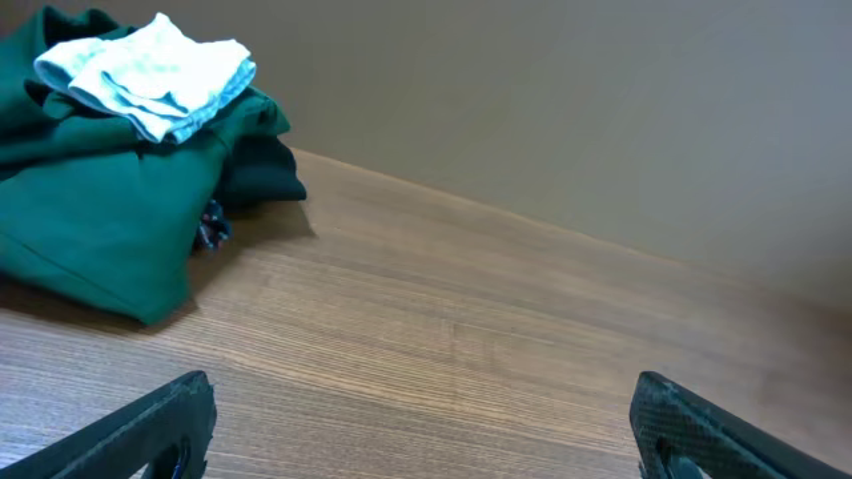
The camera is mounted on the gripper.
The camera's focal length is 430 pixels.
Aiming the tool tip at the white cloth at [157, 79] without moving forward requires 20.3 centimeters to the left and 4.0 centimeters up.
To grasp the green garment at [104, 192], the jaws have to slide left.
Projected onto the approach axis, the distance from the fingertips to the white cloth at [157, 79] comes to 27.2 centimeters.
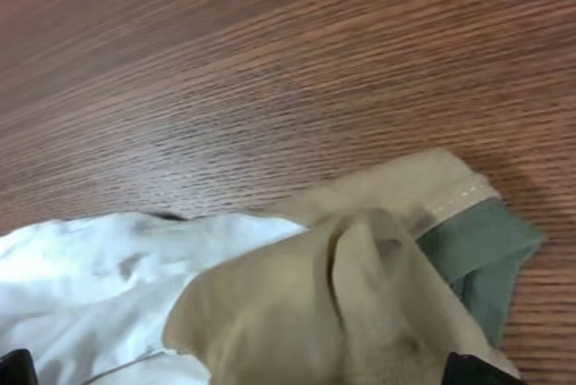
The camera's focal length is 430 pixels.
To grasp the tan cloth at [323, 323], the jaws have to slide right.
Projected onto the approach axis, the distance from the fingertips to the tan cloth at [323, 323] comes to 3.2 centimeters.
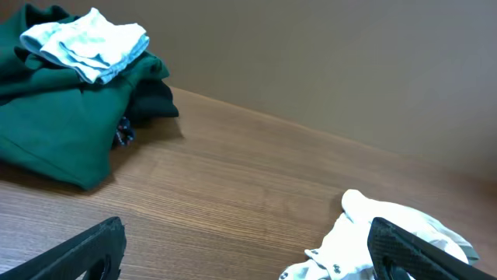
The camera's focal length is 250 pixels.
To grasp the white cloth at [90, 46], the jaws have to slide left.
Projected onto the approach axis, the distance from the fingertips to the white cloth at [90, 46] comes to 27.1 centimeters.
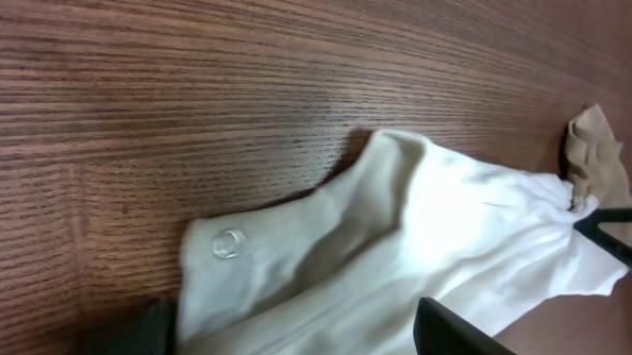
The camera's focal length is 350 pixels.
To grasp the small round button at [229, 240], the jaws have to slide left.
Projected onto the approach axis, the distance from the fingertips to the tan cloth at [597, 174] comes to 18.0 centimeters.
